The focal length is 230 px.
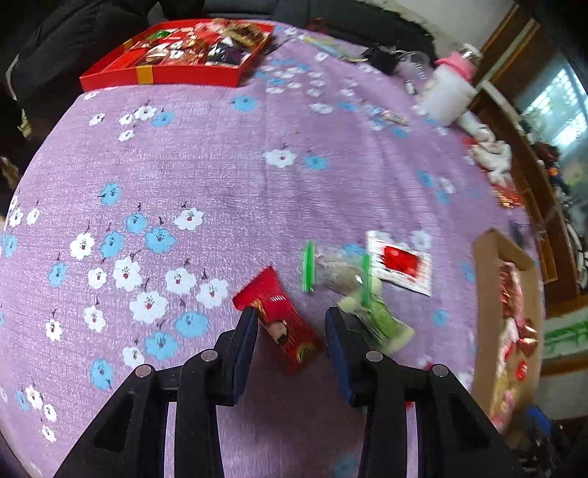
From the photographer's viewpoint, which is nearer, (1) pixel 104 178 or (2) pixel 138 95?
(1) pixel 104 178

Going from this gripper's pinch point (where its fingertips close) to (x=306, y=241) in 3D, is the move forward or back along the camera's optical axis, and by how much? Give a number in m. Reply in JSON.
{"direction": "forward", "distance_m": 0.034}

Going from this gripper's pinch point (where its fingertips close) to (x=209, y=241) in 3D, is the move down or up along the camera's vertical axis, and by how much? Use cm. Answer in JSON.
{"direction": "up", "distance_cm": 4.3}

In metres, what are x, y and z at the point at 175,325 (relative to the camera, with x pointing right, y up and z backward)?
(-0.074, -0.047, -0.126)

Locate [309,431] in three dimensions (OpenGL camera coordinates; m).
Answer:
(0.014, -0.123, -0.120)

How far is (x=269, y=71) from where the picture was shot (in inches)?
9.37

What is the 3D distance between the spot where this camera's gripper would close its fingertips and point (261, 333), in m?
0.026

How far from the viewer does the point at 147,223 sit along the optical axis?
142mm

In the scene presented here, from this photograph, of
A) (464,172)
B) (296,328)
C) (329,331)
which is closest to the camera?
(329,331)

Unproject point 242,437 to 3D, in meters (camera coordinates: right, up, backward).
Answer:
(-0.032, -0.121, -0.110)

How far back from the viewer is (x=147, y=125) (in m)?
0.168

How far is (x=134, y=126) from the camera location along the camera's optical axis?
0.163 metres

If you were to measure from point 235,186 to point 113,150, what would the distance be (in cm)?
13.7

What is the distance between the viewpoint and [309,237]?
0.167 meters

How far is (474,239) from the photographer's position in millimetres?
220

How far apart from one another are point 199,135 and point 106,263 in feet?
0.447

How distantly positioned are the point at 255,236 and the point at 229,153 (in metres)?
0.081

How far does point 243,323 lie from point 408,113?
37.3cm

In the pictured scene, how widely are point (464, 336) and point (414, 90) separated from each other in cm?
45.4

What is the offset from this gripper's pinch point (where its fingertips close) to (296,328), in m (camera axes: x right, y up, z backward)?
(0.004, -0.010, 0.002)

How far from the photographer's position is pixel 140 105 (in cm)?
17.2

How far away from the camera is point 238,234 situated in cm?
15.5

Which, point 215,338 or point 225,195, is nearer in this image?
point 215,338

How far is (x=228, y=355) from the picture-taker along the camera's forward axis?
0.079m

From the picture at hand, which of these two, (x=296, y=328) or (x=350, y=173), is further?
(x=350, y=173)

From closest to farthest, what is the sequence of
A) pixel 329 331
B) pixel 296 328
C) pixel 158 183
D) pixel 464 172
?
1. pixel 329 331
2. pixel 296 328
3. pixel 158 183
4. pixel 464 172

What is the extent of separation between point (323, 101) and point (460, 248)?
0.784 ft
